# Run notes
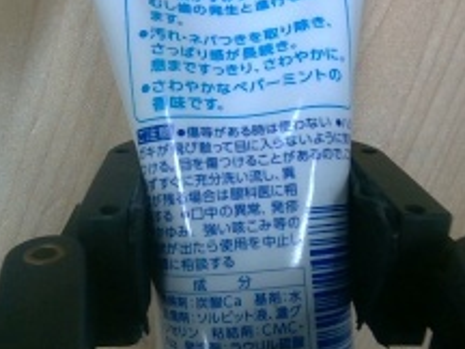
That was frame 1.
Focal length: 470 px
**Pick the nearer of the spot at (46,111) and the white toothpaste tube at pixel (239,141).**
The white toothpaste tube at pixel (239,141)

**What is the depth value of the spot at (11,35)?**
0.105 m

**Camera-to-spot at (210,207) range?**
0.083 m

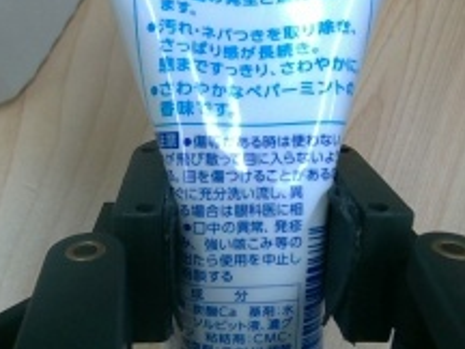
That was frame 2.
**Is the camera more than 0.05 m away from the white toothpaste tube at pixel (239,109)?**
Yes

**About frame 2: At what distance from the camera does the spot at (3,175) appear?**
0.177 m

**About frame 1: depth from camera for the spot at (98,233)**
0.075 m

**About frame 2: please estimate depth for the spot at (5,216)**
0.173 m

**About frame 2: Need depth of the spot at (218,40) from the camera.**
0.083 m

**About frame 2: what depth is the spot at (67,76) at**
0.191 m

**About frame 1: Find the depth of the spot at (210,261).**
0.083 m

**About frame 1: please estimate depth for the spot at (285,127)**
0.083 m

